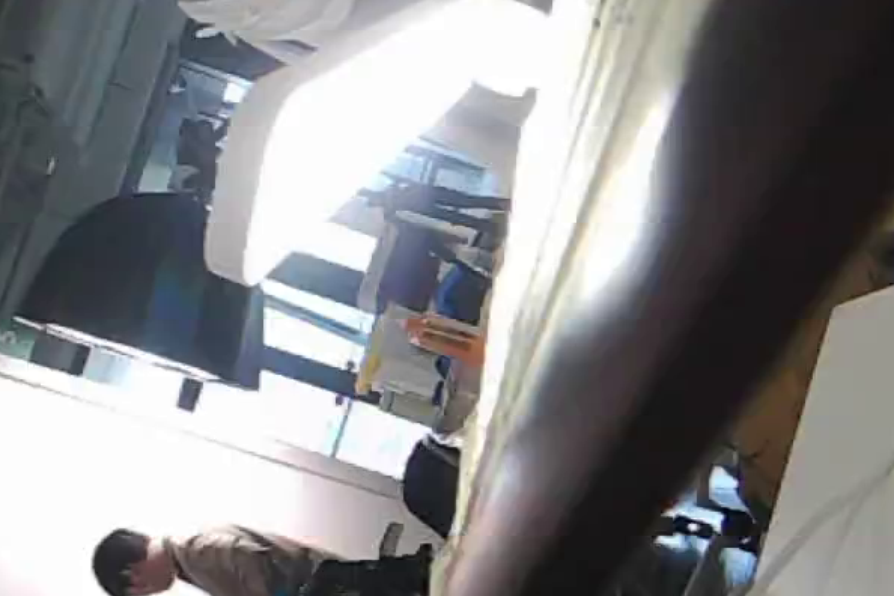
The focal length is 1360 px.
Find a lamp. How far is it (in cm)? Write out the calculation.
Location: (128, 297)
Edges: (53, 245), (261, 306)
Apparent size = √((261 − 53)² + (306 − 245)²) = 217 px
Physical size ≈ 63.5 cm
Depth = focal length × physical size / apparent size = 1360 × 63.5 / 217 = 398.0 cm
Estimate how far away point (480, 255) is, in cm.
326.8
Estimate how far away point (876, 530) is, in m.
0.81
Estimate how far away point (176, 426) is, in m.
4.38
